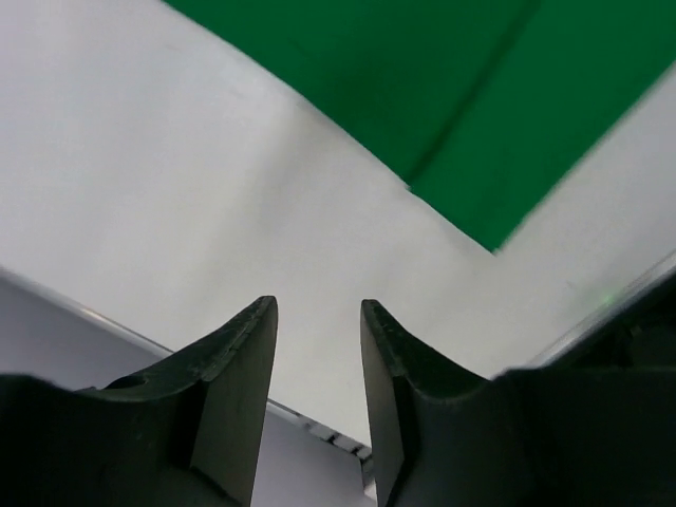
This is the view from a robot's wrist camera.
If you stretched a string from the surface at column 388, row 348 straight to the green cloth at column 444, row 95, how long would it be? (Unit: inches)
=> 6.9 inches
Depth to the surface at column 38, row 349, please. (Unit: inches)
=> 12.3 inches
Depth ordering question: the surface at column 388, row 348 in front of the green cloth at column 444, row 95 relative to the camera? Return a boolean.
=> true
The surface at column 112, row 119 vs the surface at column 640, row 406: how much deeper into the scene is the first? (Unit: inches)
=> 8.2 inches
Say the depth of the surface at column 88, row 62. (Unit: inches)
=> 8.9 inches
depth of the surface at column 31, row 220
(Unit: inches)
=> 10.9 inches
Find the distance between the surface at column 284, row 237 and the camera. (Unit: inches)
=> 10.9 inches
